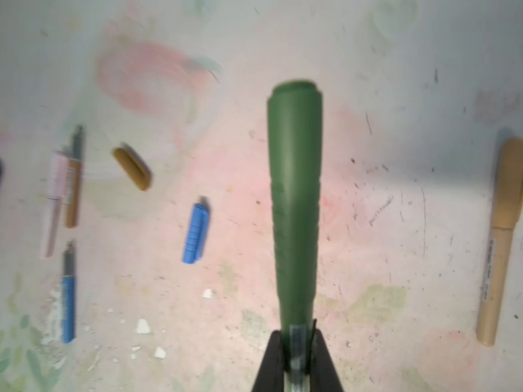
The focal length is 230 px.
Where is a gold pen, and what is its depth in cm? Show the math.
Position in the image: (514, 152)
Opposite edges: (488, 345), (517, 137)
Apparent span = sqrt((517 - 488)^2 + (345 - 137)^2) = 210 px
Real span ≈ 13.9 cm
Distance from the camera = focal length * real span / apparent span = 230 * 13.9 / 210 = 15.2 cm
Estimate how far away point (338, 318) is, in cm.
20.1
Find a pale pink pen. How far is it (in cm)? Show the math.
Position in the image: (55, 192)
Opposite edges: (48, 257), (60, 151)
Apparent span = sqrt((60 - 48)^2 + (257 - 151)^2) = 107 px
Real span ≈ 13.6 cm
Distance from the camera = focal length * real span / apparent span = 230 * 13.6 / 107 = 29.2 cm
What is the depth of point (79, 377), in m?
0.297
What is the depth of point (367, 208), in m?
0.194
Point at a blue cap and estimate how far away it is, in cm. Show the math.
Position in the image: (197, 233)
Opposite edges: (190, 263), (202, 205)
Apparent span = sqrt((202 - 190)^2 + (263 - 205)^2) = 59 px
Real span ≈ 5.7 cm
Distance from the camera = focal length * real span / apparent span = 230 * 5.7 / 59 = 22.2 cm
